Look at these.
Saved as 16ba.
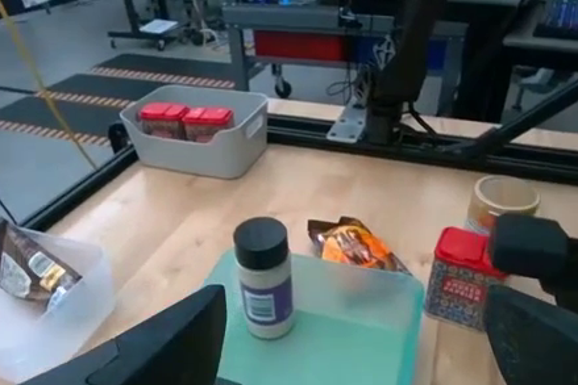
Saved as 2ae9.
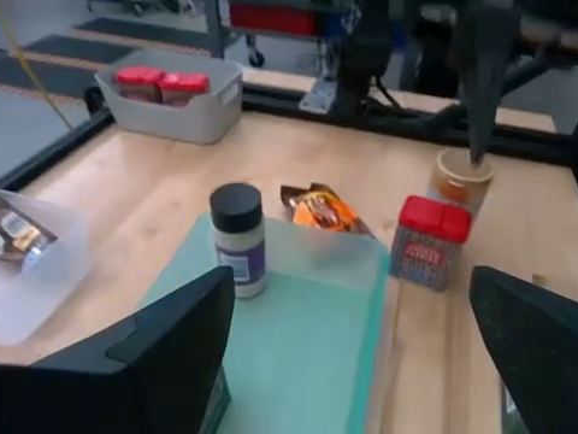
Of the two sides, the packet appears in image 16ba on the left.
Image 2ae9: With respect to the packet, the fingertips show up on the right side of the frame.
